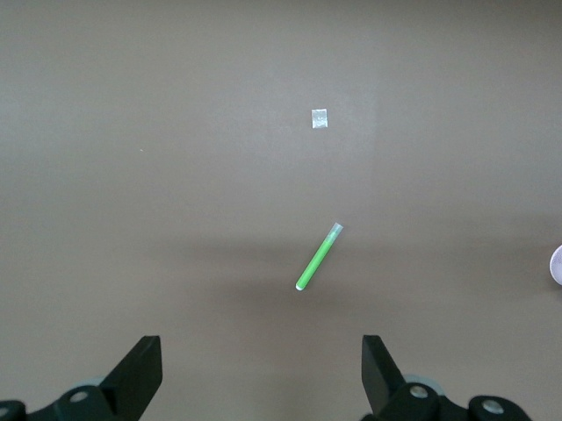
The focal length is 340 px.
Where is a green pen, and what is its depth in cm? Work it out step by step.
Position in the image: (327, 245)
Edges: (297, 289), (339, 224)
Size in the image = √((339 - 297)² + (289 - 224)²) = 77 px
Actual size ≈ 13.1 cm
Depth = focal length × actual size / size in the image = 340 × 13.1 / 77 = 57.8 cm
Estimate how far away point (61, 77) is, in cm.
55.9
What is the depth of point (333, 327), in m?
0.594
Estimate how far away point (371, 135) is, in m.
0.549
